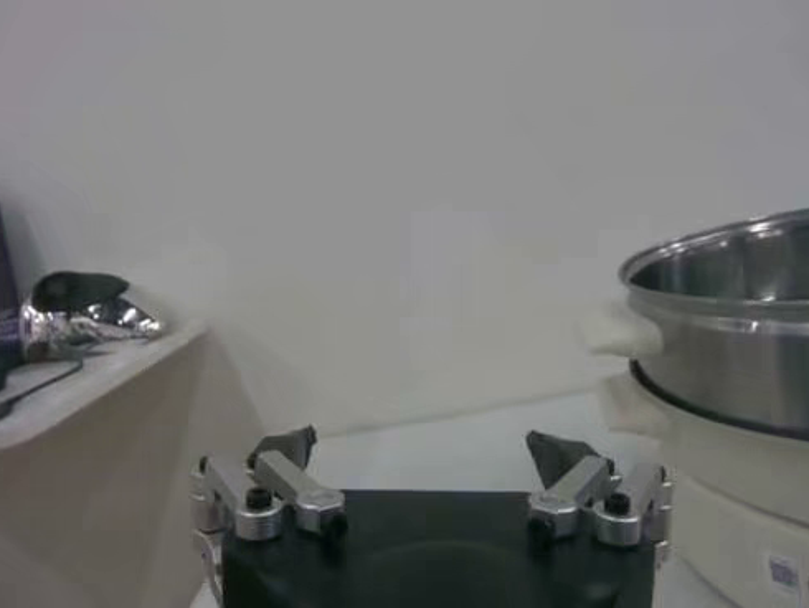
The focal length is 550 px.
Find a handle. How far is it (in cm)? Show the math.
Position in the image: (618, 332)
Endpoints: (578, 329), (659, 329)
Span in pixels = 659 − 578 = 81 px
True span ≈ 5.6 cm
Distance = focal length × true span / span in pixels = 550 × 5.6 / 81 = 38.0 cm
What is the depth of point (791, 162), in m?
0.645
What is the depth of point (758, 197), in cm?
66.0
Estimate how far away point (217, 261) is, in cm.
77.5
